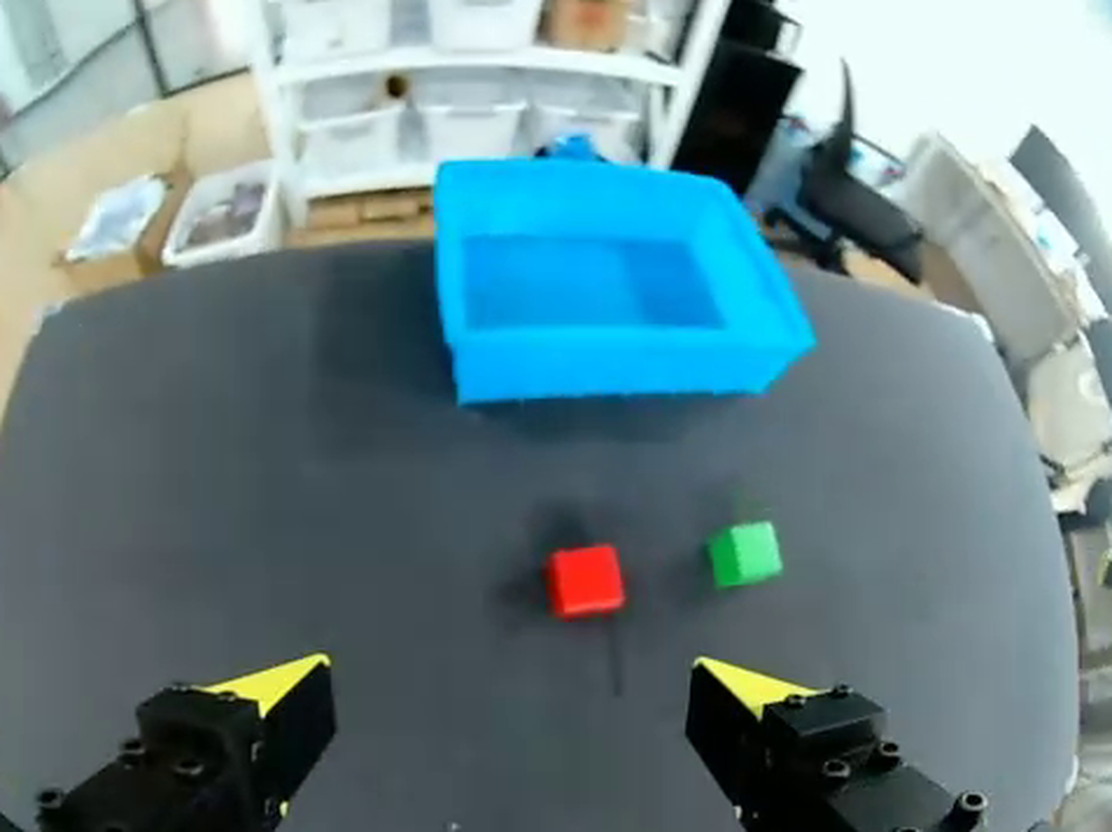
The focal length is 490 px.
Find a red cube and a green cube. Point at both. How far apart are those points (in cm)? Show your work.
Red cube: pixel (586, 581), depth ≈ 23.8 cm
Green cube: pixel (744, 553), depth ≈ 25.2 cm
Gap in the image plane ≈ 9.4 cm
Depth gap = 25.2 - 23.8 = 1.4 cm
Total distance = √(gap in the image plane² + depth gap²) = √(9.4² + 1.4²) = 9.5 cm
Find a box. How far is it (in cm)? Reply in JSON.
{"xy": [604, 283], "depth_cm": 34.6}
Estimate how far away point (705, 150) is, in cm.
128.0
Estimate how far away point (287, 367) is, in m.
0.30
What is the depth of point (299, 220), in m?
1.29
